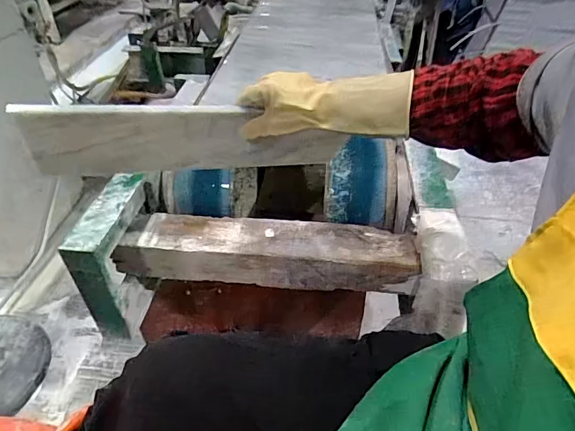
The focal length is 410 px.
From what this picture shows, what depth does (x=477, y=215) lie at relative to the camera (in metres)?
1.685

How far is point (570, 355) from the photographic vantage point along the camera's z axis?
8.95 inches

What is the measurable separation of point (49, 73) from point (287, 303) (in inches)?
78.02

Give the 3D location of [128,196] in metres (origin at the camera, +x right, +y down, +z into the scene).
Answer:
(-0.289, -0.034, 0.744)

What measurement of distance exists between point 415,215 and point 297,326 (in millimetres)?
576

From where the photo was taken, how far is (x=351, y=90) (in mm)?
492

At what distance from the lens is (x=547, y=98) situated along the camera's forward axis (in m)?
0.318

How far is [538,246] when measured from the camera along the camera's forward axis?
0.258m

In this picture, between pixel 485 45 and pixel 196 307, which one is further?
pixel 485 45

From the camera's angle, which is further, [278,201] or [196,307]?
[278,201]

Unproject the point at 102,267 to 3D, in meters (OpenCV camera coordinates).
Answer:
(-0.301, 0.084, 0.668)

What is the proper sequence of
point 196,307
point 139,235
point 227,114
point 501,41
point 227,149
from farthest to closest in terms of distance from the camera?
point 501,41 → point 196,307 → point 139,235 → point 227,149 → point 227,114

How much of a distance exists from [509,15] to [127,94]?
1.954 metres

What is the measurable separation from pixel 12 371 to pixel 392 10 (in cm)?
171.2

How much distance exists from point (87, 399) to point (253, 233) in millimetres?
818

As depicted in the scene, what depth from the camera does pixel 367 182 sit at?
2.578ft

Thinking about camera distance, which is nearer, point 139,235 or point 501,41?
point 139,235

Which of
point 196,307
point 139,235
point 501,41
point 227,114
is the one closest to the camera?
point 227,114

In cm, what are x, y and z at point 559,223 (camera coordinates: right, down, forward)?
(16.4, 0.5, 24.8)

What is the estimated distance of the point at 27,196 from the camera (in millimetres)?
1432

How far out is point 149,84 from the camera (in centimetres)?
201.0

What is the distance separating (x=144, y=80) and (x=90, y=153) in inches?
62.71

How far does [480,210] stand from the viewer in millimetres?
1694
